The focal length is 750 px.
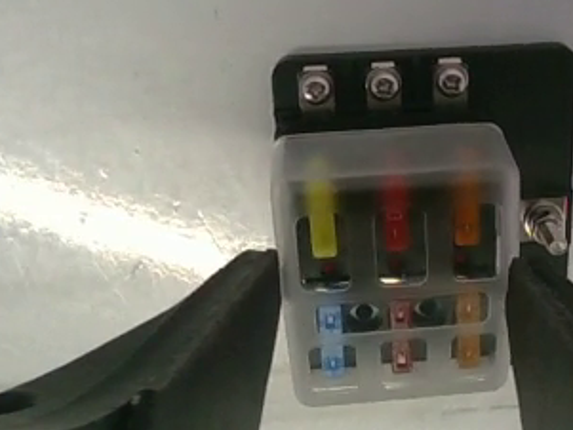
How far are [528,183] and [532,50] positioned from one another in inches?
1.26

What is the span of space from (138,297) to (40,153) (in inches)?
1.68

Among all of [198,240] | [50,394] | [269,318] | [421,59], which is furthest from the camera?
[198,240]

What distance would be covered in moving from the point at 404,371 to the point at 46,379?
0.09m

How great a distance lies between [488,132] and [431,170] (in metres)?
0.02

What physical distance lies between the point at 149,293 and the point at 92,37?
0.07 metres

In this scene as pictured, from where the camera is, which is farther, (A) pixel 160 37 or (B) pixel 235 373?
(A) pixel 160 37

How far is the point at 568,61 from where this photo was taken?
162 mm

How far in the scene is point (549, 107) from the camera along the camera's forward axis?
166 millimetres

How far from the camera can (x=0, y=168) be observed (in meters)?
0.19

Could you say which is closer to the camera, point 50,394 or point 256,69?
point 50,394

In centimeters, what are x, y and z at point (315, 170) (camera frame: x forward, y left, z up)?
(15.2, -0.6, 0.9)

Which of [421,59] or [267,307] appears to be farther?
[421,59]

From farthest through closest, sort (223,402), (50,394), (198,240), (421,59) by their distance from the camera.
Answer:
(198,240), (421,59), (223,402), (50,394)

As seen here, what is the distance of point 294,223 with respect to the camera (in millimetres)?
153

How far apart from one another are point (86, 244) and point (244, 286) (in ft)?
0.26

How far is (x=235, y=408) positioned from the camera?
0.11 m

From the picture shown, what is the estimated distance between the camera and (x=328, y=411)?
209 millimetres

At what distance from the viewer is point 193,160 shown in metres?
0.18

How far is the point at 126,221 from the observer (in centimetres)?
19.0

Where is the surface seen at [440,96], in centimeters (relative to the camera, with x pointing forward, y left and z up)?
(16.6, -3.5, 2.7)

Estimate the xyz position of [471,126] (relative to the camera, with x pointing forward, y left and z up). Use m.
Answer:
(0.162, -0.041, 0.020)

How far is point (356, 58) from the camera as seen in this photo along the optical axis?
0.545ft
